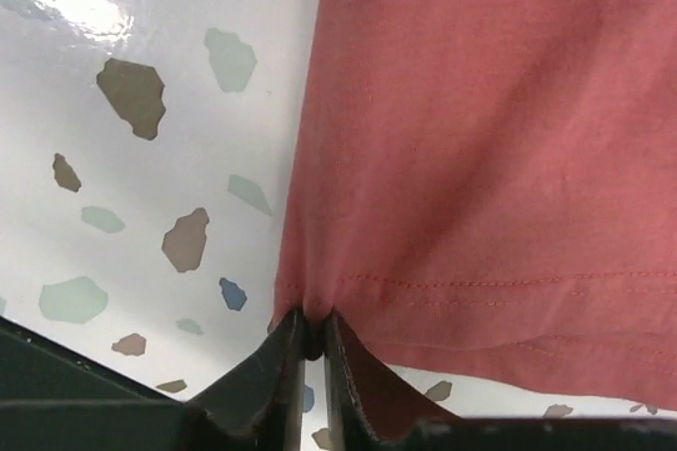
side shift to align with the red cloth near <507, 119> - Right by 50 millimetres
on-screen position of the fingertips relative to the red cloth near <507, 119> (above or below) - Below
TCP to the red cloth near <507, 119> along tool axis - 26 millimetres
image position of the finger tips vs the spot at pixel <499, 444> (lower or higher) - Higher
